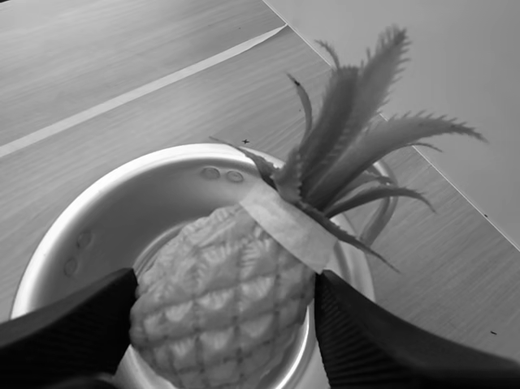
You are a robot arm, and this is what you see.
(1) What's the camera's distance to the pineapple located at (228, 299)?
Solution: about 88 millimetres
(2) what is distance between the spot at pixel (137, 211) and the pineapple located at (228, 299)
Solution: about 125 millimetres
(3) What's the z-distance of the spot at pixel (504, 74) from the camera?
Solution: about 175 millimetres
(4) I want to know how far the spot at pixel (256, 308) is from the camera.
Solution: about 90 millimetres
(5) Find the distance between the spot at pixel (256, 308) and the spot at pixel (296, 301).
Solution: about 16 millimetres
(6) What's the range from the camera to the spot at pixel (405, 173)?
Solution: about 253 millimetres
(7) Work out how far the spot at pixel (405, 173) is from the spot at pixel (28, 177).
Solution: about 307 millimetres
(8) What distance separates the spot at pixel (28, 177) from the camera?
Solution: about 256 millimetres
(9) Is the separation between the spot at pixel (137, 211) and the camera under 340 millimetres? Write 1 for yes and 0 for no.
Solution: 1
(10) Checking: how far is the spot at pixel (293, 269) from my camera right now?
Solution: about 97 millimetres
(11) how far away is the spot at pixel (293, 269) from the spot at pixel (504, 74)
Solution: about 175 millimetres
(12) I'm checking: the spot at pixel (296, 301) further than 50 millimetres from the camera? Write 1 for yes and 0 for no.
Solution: 1
